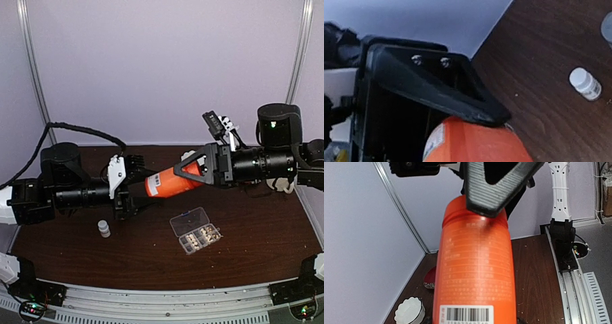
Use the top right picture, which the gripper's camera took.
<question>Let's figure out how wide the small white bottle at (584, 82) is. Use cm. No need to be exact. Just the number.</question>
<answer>3</answer>
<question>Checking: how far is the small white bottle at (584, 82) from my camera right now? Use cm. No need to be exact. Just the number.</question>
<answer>42</answer>
